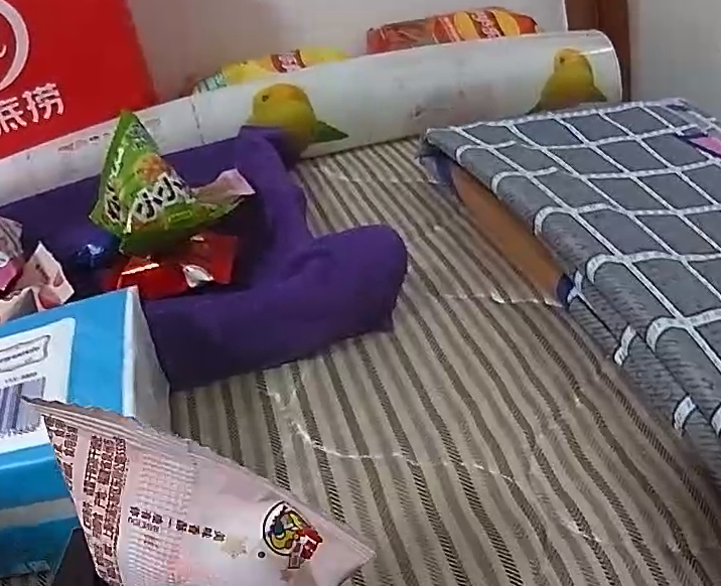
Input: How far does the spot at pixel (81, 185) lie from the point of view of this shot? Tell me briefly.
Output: About 40.3cm.
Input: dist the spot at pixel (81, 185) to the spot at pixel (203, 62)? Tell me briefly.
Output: 22.0cm or so.
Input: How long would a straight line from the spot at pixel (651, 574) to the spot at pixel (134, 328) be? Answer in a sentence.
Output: They're about 19.9cm apart.
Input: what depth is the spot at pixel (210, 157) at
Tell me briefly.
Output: Approximately 41.5cm.
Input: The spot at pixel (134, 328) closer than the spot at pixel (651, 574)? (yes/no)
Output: no
